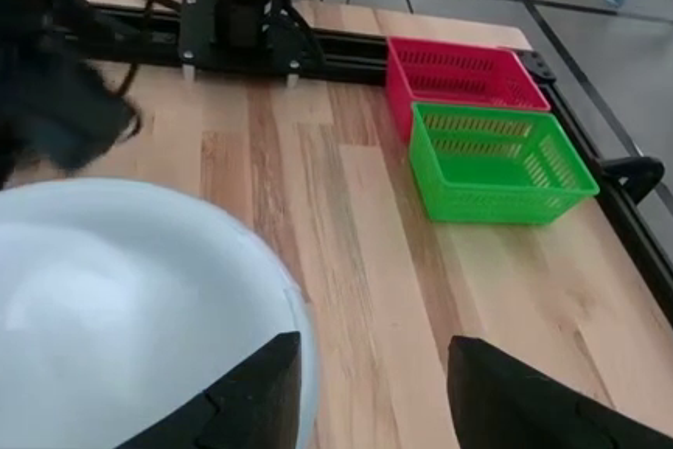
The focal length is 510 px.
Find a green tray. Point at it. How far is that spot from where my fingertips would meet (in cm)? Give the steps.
Where the fingertips would meet: pixel (377, 350), depth ≈ 10.9 cm
Green tray: pixel (501, 171), depth ≈ 52.9 cm
Ahead = object depth − fingertip depth = 52.9 − 10.9 = 42.0 cm
Right of the fingertips ≈ 17.2 cm
Down from the fingertips ≈ -11.7 cm
Total distance = √(ahead² + right² + down²) = √(42.0² + 17.2² + (-11.7)²) = 46.9 cm
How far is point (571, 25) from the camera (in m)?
2.974
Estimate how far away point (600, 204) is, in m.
0.524
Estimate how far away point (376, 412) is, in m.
0.339
